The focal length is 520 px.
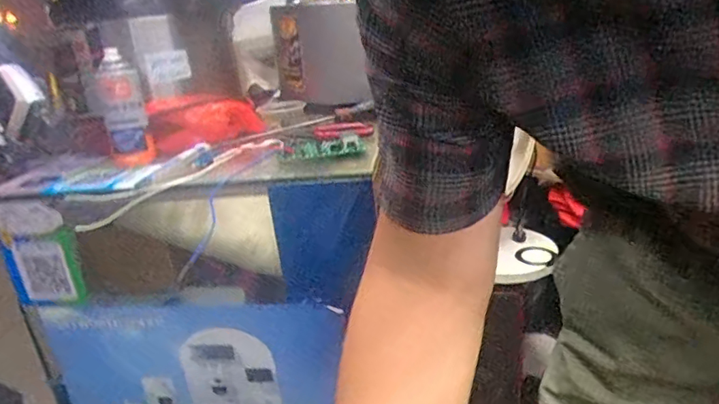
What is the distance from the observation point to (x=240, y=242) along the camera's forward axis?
717 mm

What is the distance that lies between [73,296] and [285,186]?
352 mm

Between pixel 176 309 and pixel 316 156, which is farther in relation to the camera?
pixel 176 309

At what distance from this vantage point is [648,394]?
503mm

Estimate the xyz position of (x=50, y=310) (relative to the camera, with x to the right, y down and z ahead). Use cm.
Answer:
(-44.5, 15.6, 74.7)

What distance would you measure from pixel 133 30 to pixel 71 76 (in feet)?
0.395

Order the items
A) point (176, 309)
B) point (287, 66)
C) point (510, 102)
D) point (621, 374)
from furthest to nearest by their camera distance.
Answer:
point (287, 66) > point (176, 309) > point (621, 374) > point (510, 102)

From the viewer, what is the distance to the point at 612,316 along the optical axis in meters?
0.533

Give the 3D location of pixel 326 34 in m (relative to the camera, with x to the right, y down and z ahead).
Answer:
(-0.063, -0.320, 0.990)

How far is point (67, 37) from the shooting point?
706mm

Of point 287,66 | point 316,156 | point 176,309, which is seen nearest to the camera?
point 316,156

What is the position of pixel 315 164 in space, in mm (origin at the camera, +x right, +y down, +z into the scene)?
(-54, -46, 637)

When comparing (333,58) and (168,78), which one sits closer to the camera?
(168,78)

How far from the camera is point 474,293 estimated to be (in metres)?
0.370

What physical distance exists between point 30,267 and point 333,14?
2.215ft

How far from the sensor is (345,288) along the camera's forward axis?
2.145 ft

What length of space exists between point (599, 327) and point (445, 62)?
0.381m

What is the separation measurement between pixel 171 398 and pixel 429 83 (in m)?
0.664

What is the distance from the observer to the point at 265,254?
0.720 meters

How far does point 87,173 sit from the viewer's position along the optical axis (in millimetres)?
733

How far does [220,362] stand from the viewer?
723 mm

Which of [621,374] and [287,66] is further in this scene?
[287,66]

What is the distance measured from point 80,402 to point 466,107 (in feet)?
2.536
